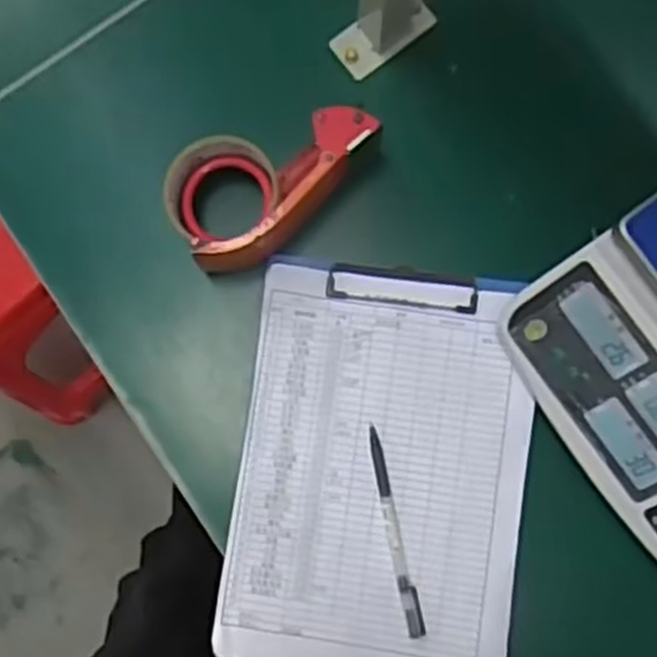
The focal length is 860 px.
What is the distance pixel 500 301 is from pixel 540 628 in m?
0.430

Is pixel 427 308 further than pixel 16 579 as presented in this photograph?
No

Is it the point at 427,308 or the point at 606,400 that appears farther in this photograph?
the point at 427,308

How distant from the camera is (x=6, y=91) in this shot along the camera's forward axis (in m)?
0.715

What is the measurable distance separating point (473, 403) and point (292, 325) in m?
0.151

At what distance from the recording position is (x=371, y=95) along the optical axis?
0.711m

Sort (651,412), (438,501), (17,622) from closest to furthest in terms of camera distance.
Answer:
(651,412), (438,501), (17,622)

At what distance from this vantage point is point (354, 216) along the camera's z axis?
0.688m

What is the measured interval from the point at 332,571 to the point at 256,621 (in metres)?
0.068

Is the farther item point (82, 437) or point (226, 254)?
point (82, 437)

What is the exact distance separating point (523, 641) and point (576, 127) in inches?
21.30

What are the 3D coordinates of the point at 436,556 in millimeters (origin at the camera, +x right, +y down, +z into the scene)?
(81, 171, 645)

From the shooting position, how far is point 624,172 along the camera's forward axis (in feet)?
2.236

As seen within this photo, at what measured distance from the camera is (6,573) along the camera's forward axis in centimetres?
142.5

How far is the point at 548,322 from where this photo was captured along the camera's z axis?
0.611m

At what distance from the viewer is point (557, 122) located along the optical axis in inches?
27.82

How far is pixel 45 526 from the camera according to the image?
4.680ft

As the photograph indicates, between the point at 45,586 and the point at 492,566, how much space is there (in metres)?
1.013

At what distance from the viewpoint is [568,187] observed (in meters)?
0.684

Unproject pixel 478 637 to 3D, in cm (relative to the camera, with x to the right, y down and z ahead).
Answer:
(11.1, 22.9, 63.2)

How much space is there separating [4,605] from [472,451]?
107.1cm

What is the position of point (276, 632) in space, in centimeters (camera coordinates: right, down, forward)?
(-3.9, 22.7, 63.4)

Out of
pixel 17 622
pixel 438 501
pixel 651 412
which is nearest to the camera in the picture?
pixel 651 412
